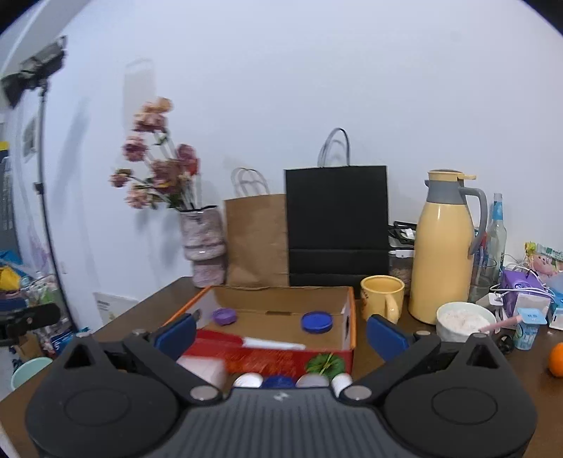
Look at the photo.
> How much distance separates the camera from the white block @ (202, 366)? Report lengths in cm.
Around 36.4 centimetres.
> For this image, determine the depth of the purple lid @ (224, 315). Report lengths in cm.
Around 56.1 centimetres.
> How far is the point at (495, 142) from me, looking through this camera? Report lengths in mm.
Around 508 millimetres.
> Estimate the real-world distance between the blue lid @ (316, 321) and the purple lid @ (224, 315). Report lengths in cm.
Around 20.3 centimetres.
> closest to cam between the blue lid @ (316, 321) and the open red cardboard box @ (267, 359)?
The open red cardboard box.
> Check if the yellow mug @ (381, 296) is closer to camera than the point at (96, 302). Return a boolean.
True
